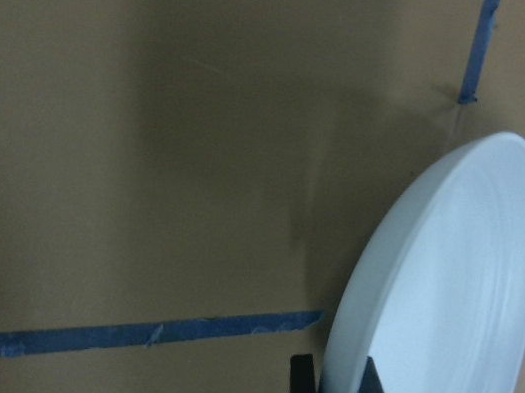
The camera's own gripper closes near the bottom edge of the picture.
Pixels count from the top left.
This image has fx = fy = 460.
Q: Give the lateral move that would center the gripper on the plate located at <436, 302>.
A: 6.4 centimeters right.
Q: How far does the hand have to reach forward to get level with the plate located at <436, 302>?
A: About 8.8 centimeters.
